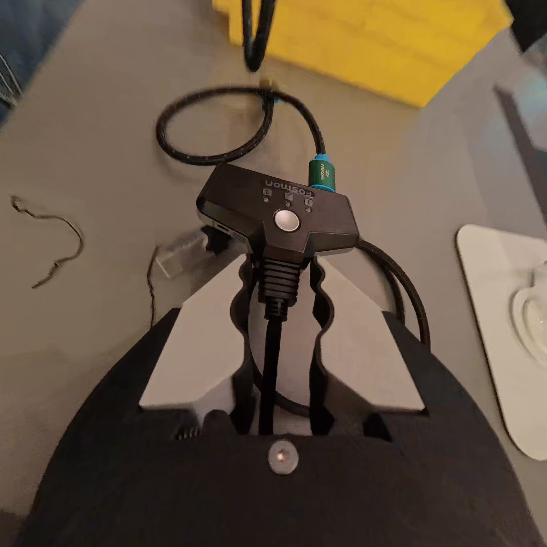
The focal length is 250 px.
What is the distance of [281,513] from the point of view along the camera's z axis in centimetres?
4.1

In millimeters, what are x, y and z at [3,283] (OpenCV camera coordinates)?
(-158, 7, 154)

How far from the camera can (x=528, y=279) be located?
0.28 meters

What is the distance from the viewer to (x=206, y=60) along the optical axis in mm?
273

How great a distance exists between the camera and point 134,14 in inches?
10.61

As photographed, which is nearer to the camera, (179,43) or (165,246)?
(165,246)

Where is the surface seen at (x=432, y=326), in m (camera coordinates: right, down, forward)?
(0.144, 0.048, 0.222)

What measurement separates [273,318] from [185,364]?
0.215ft

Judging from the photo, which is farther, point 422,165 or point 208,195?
point 422,165

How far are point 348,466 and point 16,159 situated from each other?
0.861 ft

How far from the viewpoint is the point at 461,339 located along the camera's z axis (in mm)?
225

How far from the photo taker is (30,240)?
167 millimetres

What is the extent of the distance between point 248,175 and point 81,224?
121 millimetres

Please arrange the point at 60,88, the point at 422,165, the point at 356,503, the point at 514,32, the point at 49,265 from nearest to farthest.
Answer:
the point at 356,503, the point at 49,265, the point at 60,88, the point at 422,165, the point at 514,32

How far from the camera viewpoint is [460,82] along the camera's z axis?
0.42m

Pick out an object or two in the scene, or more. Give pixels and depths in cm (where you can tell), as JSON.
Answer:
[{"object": "white coaster", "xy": [489, 324], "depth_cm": 23.6}, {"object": "glass mug", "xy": [542, 317]}, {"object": "yellow sheet", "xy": [356, 30], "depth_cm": 27.5}, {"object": "black switch", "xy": [278, 209], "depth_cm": 14.7}]

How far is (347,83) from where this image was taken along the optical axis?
1.077 ft

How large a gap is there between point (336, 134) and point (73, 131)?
0.24 m
